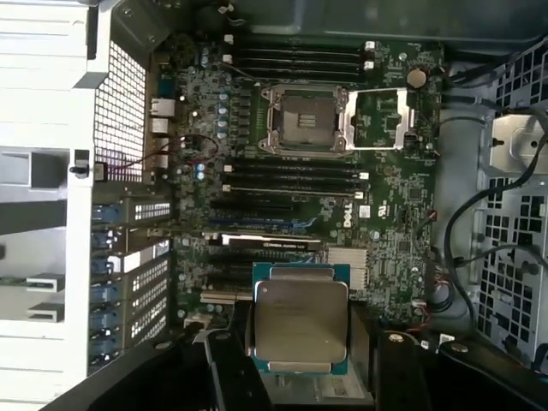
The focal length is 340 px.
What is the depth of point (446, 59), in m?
0.378
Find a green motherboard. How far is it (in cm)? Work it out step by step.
Pixel: (303, 163)
Edges: (170, 177), (434, 181)
Size in pixels = sqrt((434 - 170)^2 + (181 - 177)^2) = 264 px
Real size ≈ 29.0 cm
Distance from the camera = focal length * real size / size in pixels = 340 * 29.0 / 264 = 37.3 cm
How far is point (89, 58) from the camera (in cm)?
23.6
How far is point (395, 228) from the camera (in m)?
0.373
